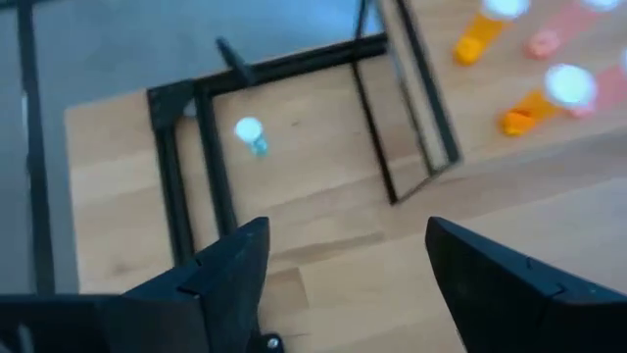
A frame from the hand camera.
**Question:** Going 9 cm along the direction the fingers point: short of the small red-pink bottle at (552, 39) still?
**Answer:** yes

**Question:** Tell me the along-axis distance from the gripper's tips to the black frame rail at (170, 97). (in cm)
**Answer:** 30.2 cm

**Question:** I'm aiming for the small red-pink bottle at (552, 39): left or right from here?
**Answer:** right

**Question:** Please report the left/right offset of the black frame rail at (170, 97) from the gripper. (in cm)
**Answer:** left 19.0 cm

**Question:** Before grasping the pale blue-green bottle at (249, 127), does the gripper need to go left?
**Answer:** yes

